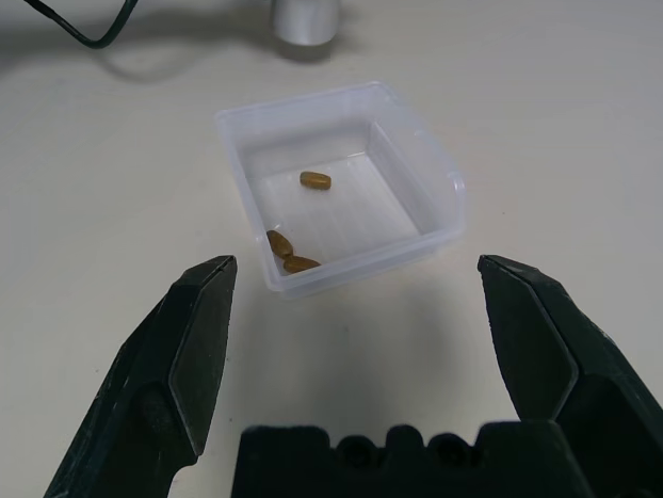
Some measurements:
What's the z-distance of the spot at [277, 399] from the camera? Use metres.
0.182 m
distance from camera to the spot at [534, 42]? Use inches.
15.6 in
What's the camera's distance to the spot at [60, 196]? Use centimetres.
25.4 cm
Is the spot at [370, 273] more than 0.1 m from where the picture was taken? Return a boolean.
true
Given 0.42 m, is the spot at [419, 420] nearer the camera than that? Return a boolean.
true
